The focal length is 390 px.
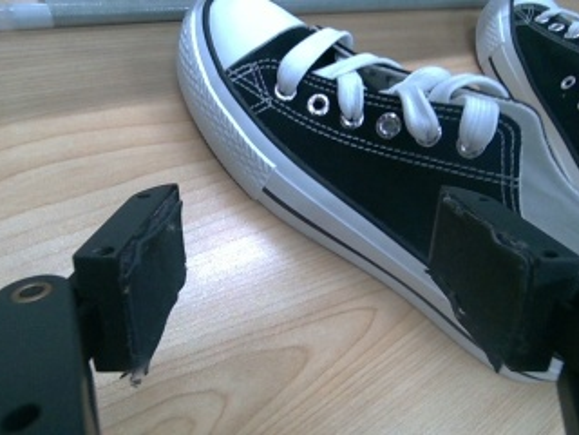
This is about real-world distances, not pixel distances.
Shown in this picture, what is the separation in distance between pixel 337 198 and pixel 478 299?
3.26 inches

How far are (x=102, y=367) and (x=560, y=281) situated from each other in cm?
8.7

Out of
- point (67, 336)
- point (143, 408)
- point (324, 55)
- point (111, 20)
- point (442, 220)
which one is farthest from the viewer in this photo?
point (111, 20)

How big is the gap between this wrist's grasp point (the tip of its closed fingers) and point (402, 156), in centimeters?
6.6

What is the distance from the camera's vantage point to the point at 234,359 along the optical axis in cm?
14.8

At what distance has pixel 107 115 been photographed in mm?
185

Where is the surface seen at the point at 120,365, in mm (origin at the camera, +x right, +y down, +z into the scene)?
(-32, 28, 74)

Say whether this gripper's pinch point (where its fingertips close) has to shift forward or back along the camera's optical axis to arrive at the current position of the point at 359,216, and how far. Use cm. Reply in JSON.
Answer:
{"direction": "forward", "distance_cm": 5.5}

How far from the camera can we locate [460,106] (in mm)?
145

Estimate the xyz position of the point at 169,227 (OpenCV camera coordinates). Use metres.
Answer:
(-0.028, 0.002, 0.092)

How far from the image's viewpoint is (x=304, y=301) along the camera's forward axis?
0.559ft

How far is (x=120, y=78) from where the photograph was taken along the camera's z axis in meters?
0.20

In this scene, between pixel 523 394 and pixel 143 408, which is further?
pixel 523 394

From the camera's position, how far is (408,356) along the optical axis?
174 millimetres

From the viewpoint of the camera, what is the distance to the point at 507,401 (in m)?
0.18

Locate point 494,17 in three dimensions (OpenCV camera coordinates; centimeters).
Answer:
(16.6, -16.1, 31.7)

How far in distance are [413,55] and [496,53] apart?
6.5 centimetres

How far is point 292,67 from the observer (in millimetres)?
168

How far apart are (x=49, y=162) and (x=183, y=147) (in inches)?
2.26

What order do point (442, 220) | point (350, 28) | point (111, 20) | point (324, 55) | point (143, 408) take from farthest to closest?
point (350, 28), point (111, 20), point (324, 55), point (143, 408), point (442, 220)

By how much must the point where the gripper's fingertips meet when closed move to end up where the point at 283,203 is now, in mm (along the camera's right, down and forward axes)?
(-6, -1, 67)

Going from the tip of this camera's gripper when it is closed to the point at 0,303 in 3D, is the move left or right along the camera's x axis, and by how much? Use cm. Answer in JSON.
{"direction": "left", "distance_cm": 5.2}

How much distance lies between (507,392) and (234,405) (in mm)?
128

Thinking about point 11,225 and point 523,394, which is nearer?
point 11,225

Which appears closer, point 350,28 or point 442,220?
point 442,220

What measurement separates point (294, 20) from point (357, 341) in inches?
6.22

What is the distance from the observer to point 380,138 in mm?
157
